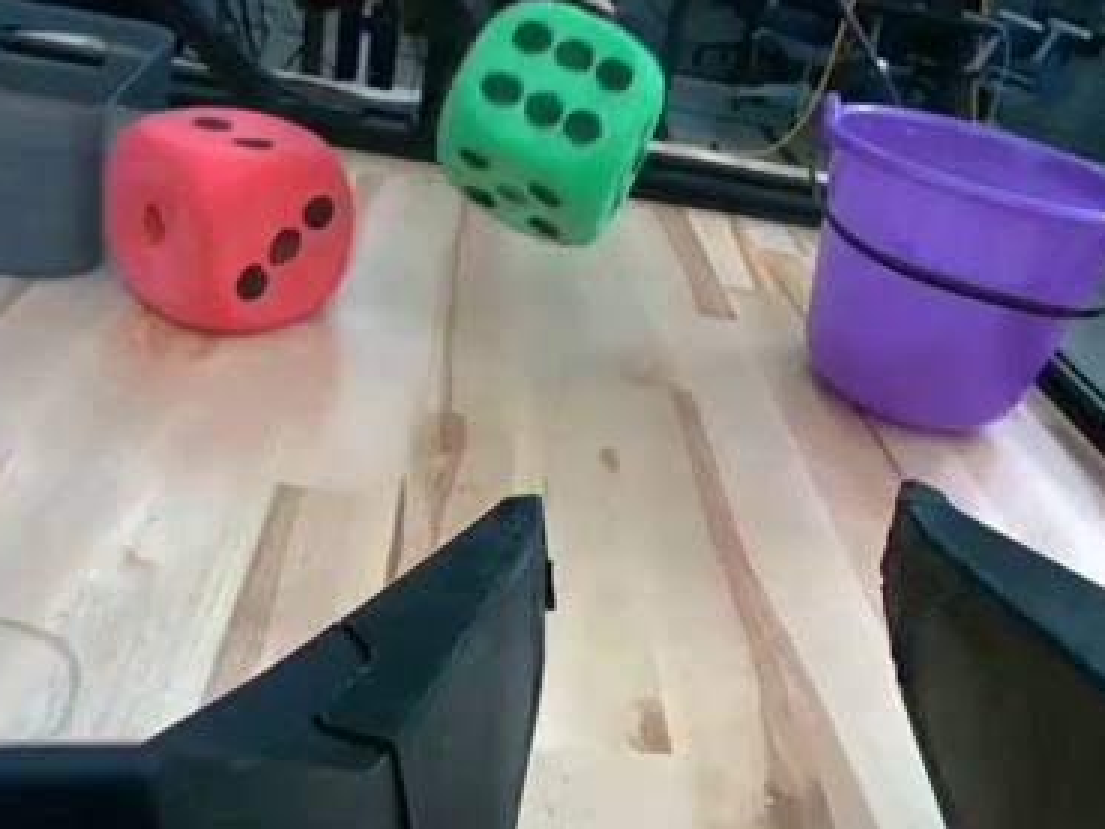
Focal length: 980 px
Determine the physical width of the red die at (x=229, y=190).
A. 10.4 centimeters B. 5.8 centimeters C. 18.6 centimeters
A
